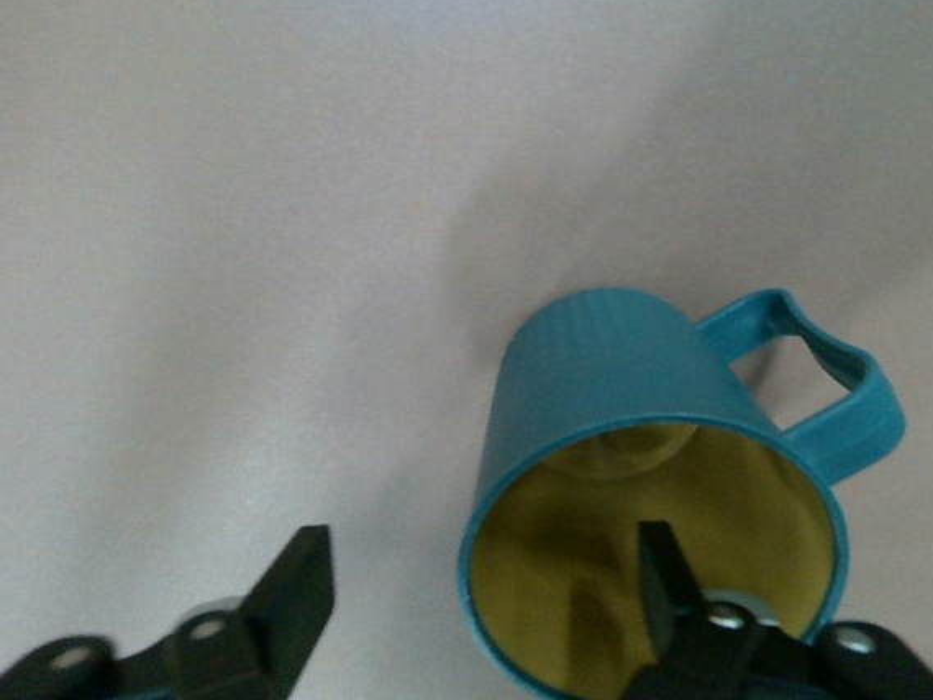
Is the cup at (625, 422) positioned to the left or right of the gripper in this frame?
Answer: right
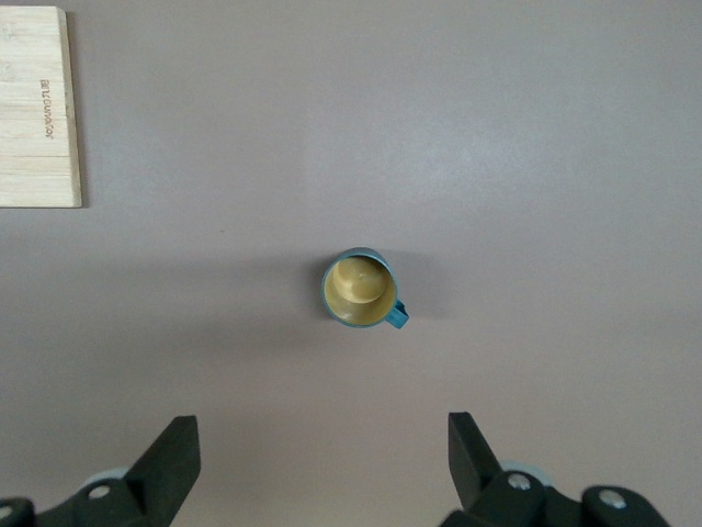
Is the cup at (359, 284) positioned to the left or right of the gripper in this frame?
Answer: right
